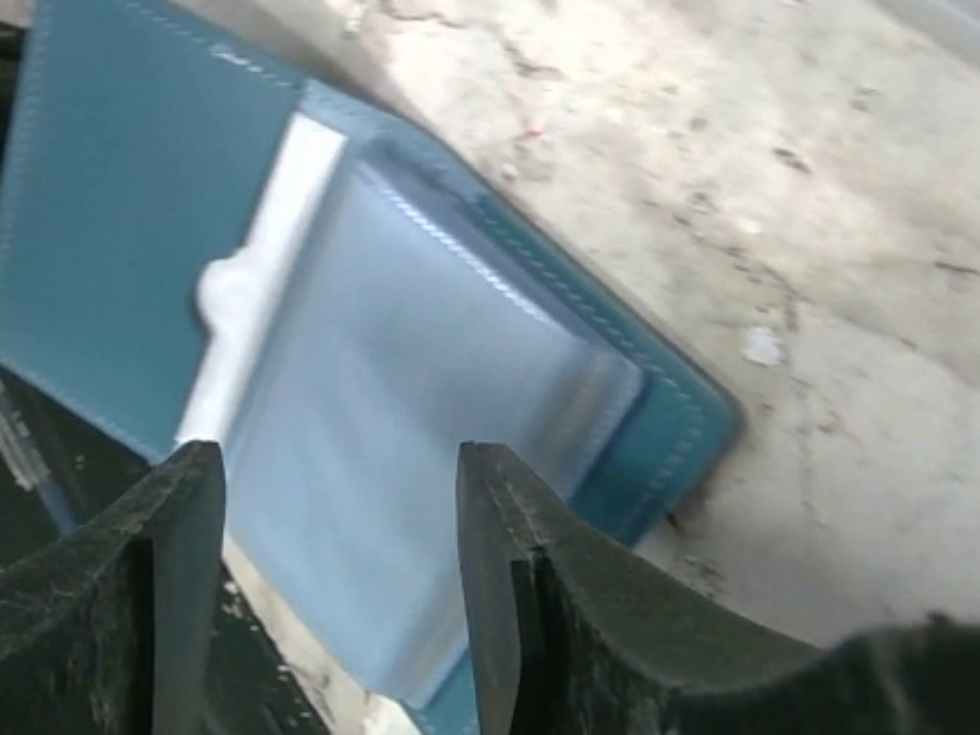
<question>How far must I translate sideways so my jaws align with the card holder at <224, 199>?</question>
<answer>2.5cm to the left</answer>
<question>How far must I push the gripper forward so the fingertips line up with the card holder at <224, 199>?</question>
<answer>6.3cm</answer>
